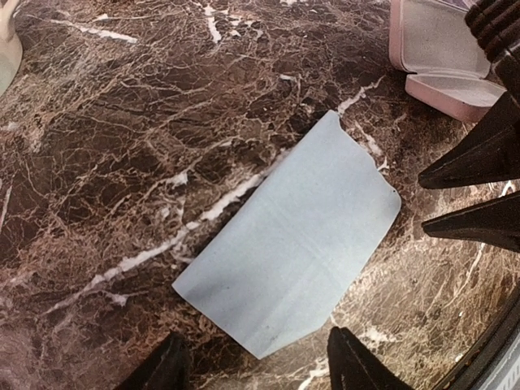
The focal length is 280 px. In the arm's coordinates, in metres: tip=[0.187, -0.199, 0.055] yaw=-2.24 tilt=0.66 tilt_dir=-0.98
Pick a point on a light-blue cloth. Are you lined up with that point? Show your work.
Light-blue cloth: pixel (271, 276)
Where the gripper would land if lowered vertically: (238, 318)
Gap right in the image ~ 0.017 m
Gap up in the image ~ 0.021 m
Image right, in the arm's axes = (cos(yaw), sin(yaw)) = (cos(-2.24), sin(-2.24)) = (-0.620, -0.784)
Image up, in the arm's axes = (-sin(yaw), cos(yaw)) = (0.784, -0.620)
Move = gap right * image right + gap up * image up = 0.017 * (-0.620, -0.784) + 0.021 * (0.784, -0.620) = (0.006, -0.026) m
New position = tip + move = (0.187, -0.199) + (0.006, -0.026) = (0.193, -0.225) m
Distance to move = sqrt(0.006**2 + (-0.026)**2) = 0.027 m
Lined up (within 0.02 m)? 0.027 >= 0.02, so no
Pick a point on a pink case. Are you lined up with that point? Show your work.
Pink case: pixel (434, 46)
Where the gripper would land if lowered vertically: (238, 318)
Gap right in the image ~ 0.164 m
Gap up in the image ~ 0.195 m
Image right, in the arm's axes = (cos(yaw), sin(yaw)) = (cos(-2.24), sin(-2.24)) = (-0.620, -0.784)
Image up, in the arm's axes = (-sin(yaw), cos(yaw)) = (0.784, -0.620)
Move = gap right * image right + gap up * image up = 0.164 * (-0.620, -0.784) + 0.195 * (0.784, -0.620) = (0.051, -0.249) m
New position = tip + move = (0.187, -0.199) + (0.051, -0.249) = (0.238, -0.448) m
Distance to move = sqrt(0.051**2 + (-0.249)**2) = 0.254 m
Lined up (within 0.02 m)? 0.254 >= 0.02, so no
